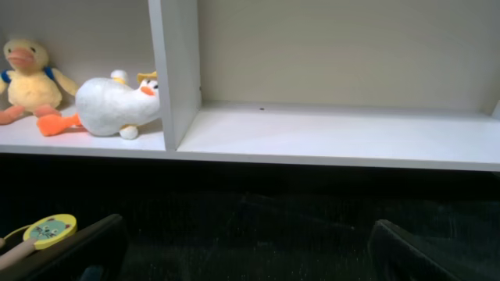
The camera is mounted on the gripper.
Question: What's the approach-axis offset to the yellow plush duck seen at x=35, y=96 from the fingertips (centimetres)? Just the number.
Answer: 29

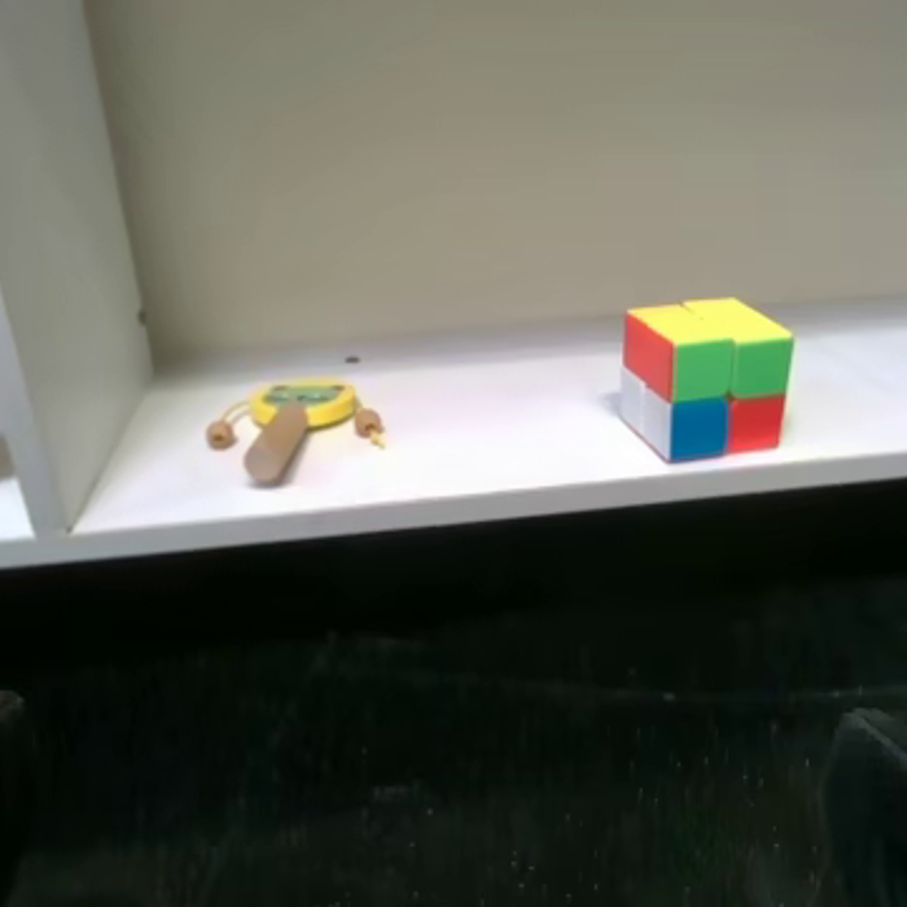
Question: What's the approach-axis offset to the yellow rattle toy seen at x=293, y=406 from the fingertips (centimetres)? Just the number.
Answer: 27

